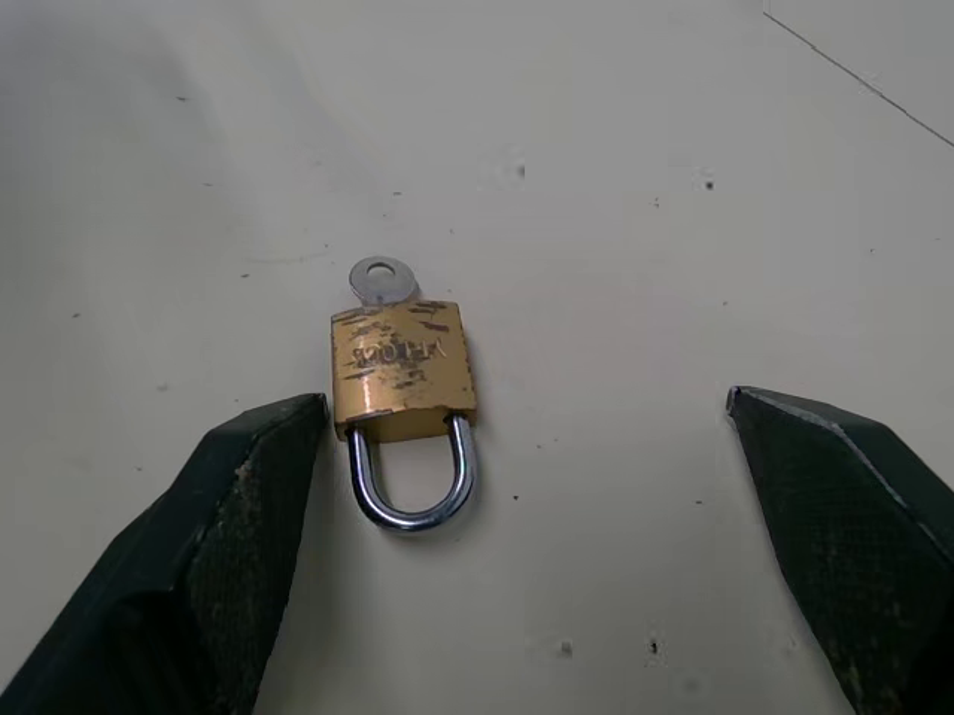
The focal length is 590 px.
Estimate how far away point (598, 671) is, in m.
0.084
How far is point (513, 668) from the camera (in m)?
0.084
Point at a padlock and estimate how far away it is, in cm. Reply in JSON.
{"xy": [403, 380], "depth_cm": 9.7}
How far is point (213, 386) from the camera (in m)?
0.107
